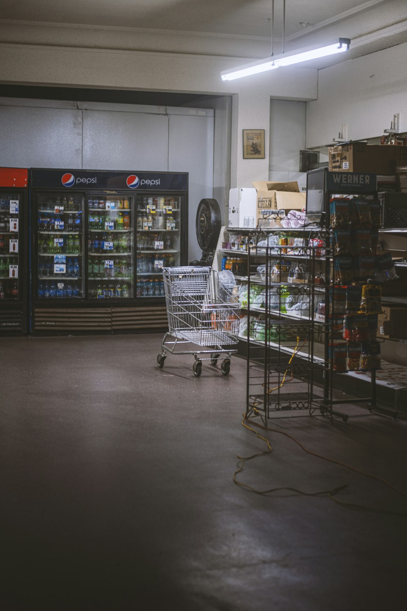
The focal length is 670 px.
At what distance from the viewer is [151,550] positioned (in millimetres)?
2958

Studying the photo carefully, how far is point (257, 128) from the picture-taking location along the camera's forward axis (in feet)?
31.7

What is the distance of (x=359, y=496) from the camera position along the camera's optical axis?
3648 millimetres

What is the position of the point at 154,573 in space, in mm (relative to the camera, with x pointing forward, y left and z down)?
(2754, 201, 1105)

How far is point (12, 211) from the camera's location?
931cm

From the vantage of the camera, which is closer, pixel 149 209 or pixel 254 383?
pixel 254 383

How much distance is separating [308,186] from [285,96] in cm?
443

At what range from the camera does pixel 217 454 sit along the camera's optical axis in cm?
434

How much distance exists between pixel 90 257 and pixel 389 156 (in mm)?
4984

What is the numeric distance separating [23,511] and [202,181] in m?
7.83

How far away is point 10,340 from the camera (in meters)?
9.05

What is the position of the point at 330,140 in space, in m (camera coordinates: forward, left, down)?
(9.38, -1.78, -2.32)

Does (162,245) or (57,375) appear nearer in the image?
(57,375)

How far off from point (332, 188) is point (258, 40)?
4863mm

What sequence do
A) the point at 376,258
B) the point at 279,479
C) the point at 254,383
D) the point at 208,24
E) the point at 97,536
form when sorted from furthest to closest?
the point at 208,24 → the point at 254,383 → the point at 376,258 → the point at 279,479 → the point at 97,536

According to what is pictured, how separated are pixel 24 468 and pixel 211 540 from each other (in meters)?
1.49

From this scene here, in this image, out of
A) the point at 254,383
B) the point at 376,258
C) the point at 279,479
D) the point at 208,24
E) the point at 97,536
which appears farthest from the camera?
the point at 208,24

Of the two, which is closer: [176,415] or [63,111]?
[176,415]

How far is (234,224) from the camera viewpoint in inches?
356

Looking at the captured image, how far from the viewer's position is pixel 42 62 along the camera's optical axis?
893 cm

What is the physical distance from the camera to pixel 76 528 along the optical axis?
317cm

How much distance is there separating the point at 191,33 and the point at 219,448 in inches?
254

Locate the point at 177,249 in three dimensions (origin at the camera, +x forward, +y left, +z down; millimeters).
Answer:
(10056, 385, -844)
